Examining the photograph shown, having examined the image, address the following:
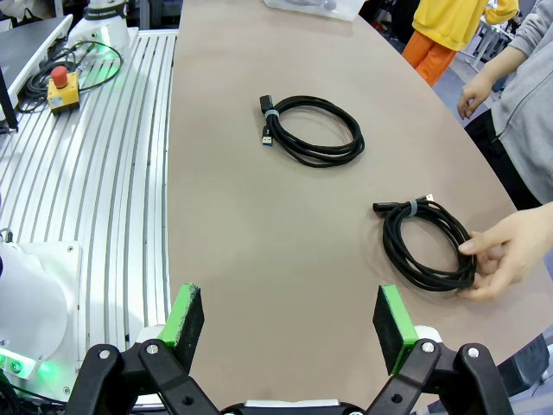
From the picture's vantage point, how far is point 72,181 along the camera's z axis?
1.599 ft

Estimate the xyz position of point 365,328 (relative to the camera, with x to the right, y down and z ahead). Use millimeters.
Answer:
(88, 115, 296)

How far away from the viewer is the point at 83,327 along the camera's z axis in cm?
35.8

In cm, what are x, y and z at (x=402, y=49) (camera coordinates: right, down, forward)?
(145.8, -195.2, 314.0)

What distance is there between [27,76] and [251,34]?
2.029 ft

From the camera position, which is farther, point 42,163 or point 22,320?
point 42,163

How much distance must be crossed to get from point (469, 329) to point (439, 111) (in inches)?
19.33

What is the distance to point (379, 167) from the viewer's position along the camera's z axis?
1.455ft

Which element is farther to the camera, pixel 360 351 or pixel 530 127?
pixel 530 127

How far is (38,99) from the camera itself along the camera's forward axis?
59.0cm

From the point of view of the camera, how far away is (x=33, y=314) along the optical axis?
286 mm

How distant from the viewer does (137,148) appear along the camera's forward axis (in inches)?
22.13

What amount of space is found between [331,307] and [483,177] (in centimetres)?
42.5

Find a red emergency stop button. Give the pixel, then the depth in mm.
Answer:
(60,79), 523 mm

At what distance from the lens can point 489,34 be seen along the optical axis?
119.05 inches

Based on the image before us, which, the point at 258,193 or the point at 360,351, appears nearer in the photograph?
the point at 360,351

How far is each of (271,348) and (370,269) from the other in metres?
0.143

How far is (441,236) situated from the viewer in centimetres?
39.2
